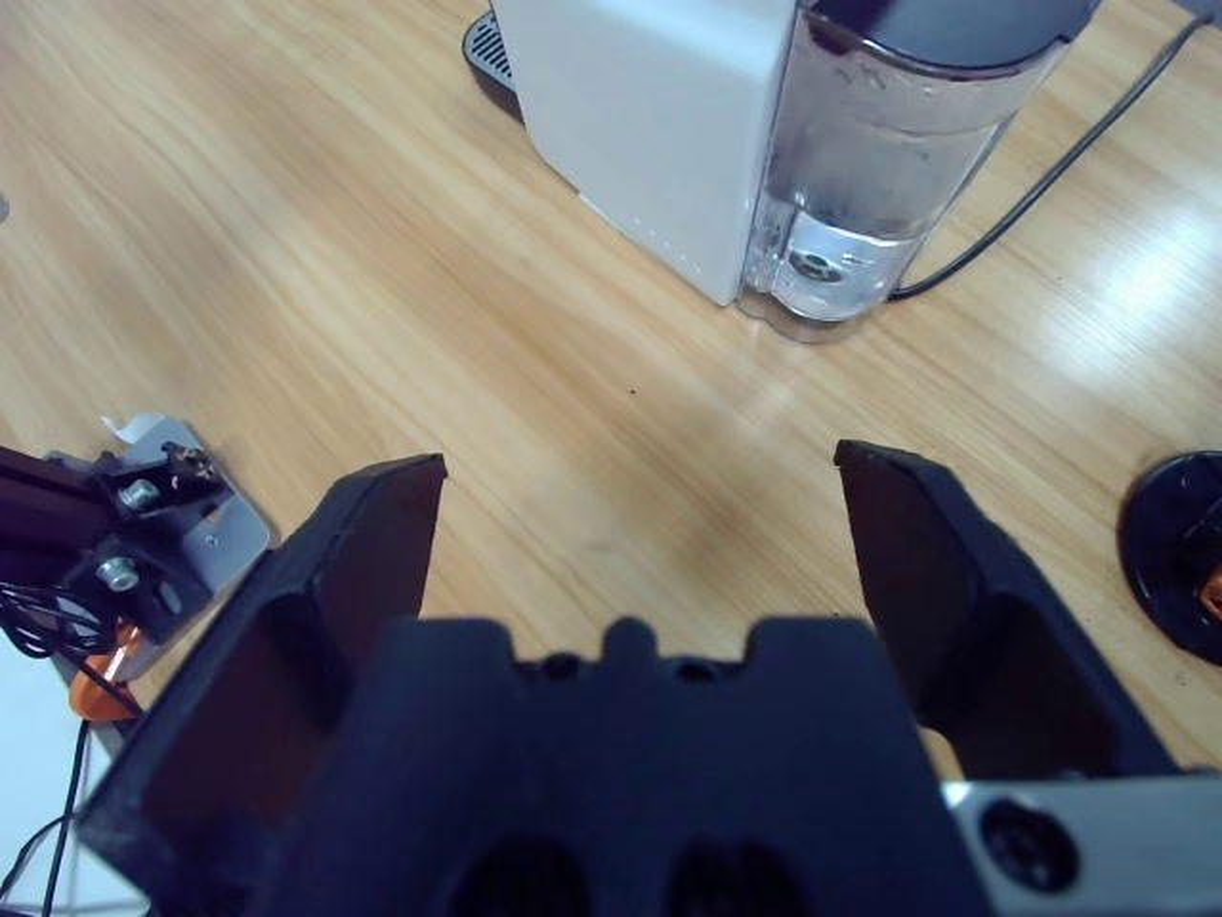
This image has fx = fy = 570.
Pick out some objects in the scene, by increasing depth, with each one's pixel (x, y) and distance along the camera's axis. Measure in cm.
1. white coffee machine: [789, 161]; 22.7 cm
2. black round base: [1169, 530]; 27.7 cm
3. metal bracket: [220, 539]; 30.6 cm

